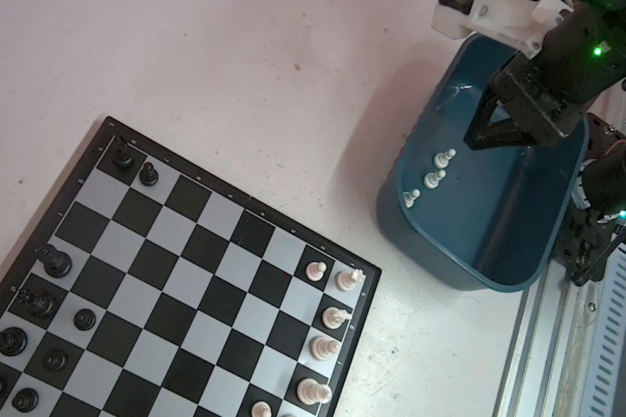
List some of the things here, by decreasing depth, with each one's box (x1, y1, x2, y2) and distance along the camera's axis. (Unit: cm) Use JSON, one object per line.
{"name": "white chess piece", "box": [310, 336, 342, 361], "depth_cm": 36.0}
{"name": "white chess piece", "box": [296, 378, 332, 405], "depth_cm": 34.1}
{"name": "black chess piece", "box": [36, 244, 72, 278], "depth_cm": 31.2}
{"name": "black chess piece", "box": [11, 387, 38, 413], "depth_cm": 30.2}

